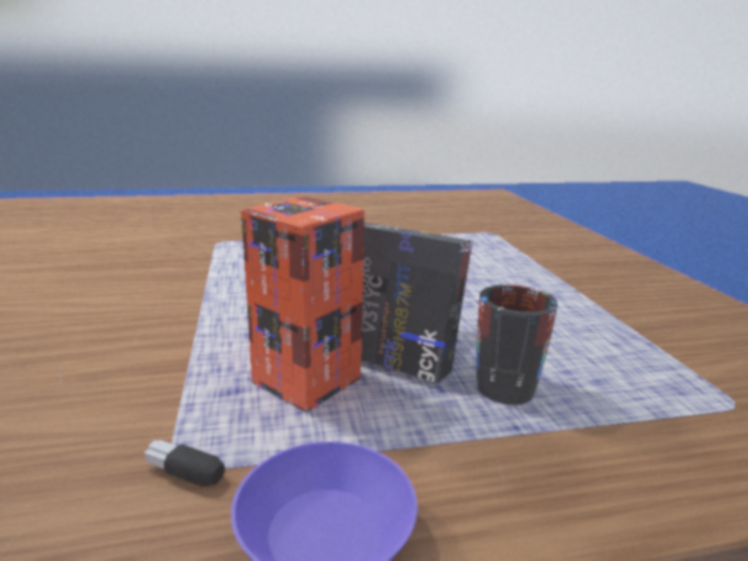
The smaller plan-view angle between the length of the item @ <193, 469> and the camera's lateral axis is 22 degrees.
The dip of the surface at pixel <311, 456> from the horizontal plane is 58 degrees.
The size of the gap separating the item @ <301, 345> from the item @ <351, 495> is 0.06 m.
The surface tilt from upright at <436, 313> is 11 degrees.
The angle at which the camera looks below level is 22 degrees.
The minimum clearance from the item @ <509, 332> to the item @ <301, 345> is 0.08 m.
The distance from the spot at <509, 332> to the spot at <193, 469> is 0.20 m.
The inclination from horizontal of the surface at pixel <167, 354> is 0 degrees.
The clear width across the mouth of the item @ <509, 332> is 0.04 m.
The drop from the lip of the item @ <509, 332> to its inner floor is 0.07 m.
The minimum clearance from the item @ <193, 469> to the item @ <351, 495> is 0.03 m.
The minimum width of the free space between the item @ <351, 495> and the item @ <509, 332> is 0.11 m.
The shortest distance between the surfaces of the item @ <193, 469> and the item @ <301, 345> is 0.07 m.
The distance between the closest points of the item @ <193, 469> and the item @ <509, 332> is 0.18 m.
